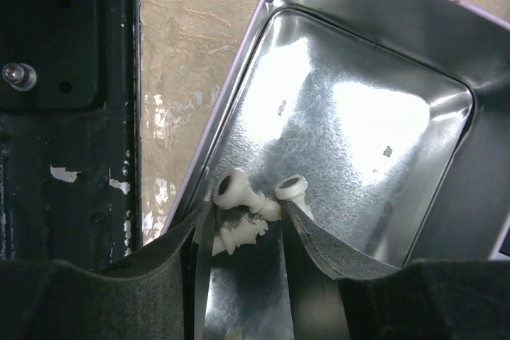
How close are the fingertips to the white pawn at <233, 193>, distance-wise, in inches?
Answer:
0.5 inches.
